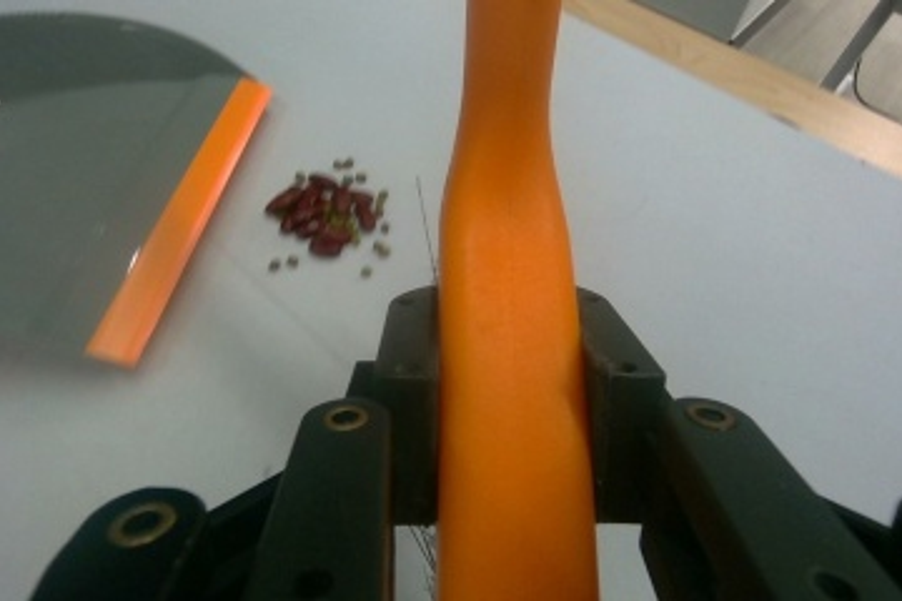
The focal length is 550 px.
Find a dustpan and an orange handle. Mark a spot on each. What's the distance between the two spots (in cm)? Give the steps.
Dustpan: at (86, 118), depth: about 29.0 cm
Orange handle: at (517, 549), depth: about 7.1 cm
Gap in the image plane: about 24.0 cm
Depth gap = 29.0 - 7.1 = 21.9 cm
Total distance = sqrt(gap in the image plane^2 + depth gap^2) = sqrt(24.0^2 + 21.9^2) = 32.5 cm
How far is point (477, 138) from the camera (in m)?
0.108
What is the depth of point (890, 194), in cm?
30.1
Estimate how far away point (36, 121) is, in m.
0.286
